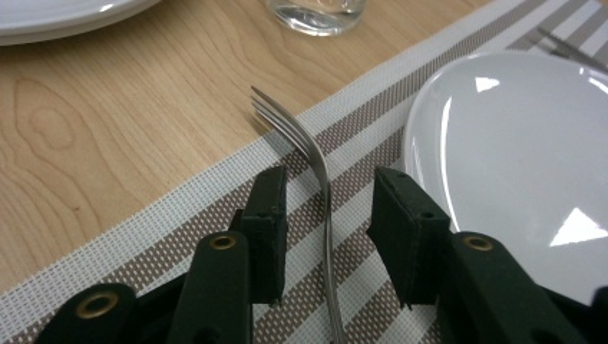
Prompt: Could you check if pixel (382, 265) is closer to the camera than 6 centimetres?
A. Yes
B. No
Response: B

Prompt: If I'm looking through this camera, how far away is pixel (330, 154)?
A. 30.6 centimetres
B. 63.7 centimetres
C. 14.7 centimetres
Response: C

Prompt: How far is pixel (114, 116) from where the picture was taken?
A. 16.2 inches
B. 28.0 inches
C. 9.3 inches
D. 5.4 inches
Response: D

